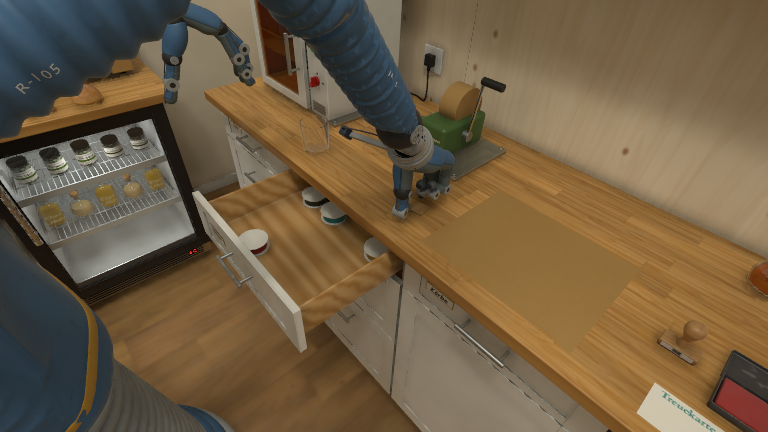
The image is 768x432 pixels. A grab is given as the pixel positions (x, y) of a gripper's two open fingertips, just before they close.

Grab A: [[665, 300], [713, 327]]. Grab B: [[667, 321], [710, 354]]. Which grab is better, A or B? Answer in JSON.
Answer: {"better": "B", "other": "misses"}

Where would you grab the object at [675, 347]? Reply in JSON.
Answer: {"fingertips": [[669, 322], [711, 349]]}

